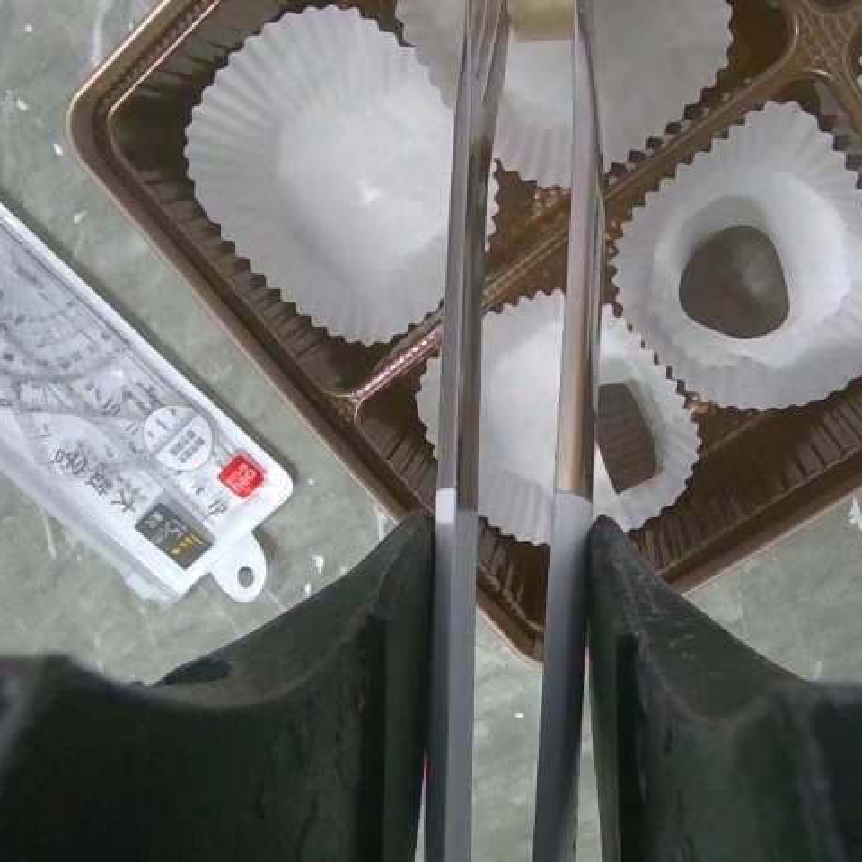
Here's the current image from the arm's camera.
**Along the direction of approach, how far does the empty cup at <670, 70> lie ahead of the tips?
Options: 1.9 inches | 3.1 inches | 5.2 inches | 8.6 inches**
5.2 inches

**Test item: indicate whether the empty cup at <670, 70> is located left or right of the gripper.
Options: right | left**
right

